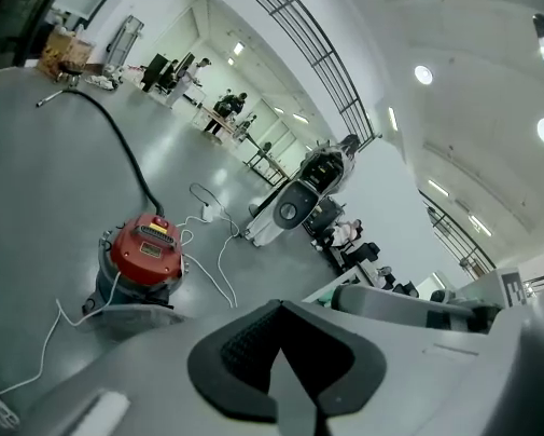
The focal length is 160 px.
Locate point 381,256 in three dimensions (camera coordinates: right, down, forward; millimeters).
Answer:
(2662, 919, 3415)

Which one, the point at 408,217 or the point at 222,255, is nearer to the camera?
the point at 222,255

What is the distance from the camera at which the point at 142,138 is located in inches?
57.45

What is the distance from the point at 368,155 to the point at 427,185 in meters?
4.865

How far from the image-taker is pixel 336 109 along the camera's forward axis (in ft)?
13.083

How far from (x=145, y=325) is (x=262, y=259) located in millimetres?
1425

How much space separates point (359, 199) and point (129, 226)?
4.874 meters

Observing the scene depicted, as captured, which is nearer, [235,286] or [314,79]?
[235,286]

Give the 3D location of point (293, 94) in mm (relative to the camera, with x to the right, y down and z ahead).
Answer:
(609, -3683, 4176)

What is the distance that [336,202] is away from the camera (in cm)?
462.2

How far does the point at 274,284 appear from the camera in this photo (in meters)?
1.561

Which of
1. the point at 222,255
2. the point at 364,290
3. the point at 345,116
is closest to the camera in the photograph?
the point at 364,290

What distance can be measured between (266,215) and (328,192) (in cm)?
64.1

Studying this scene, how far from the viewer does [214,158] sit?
2889 millimetres

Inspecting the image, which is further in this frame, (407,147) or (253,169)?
(407,147)

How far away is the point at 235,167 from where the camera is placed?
343.1 centimetres

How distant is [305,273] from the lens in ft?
7.684

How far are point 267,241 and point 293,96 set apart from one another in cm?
475.7

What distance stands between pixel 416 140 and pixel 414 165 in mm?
1384

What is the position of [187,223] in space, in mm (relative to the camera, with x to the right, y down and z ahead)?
(-668, 44, 1219)

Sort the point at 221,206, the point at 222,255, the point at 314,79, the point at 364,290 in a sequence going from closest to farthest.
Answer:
the point at 364,290, the point at 222,255, the point at 221,206, the point at 314,79

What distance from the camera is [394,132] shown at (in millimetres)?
5562

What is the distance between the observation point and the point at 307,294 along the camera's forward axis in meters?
1.928
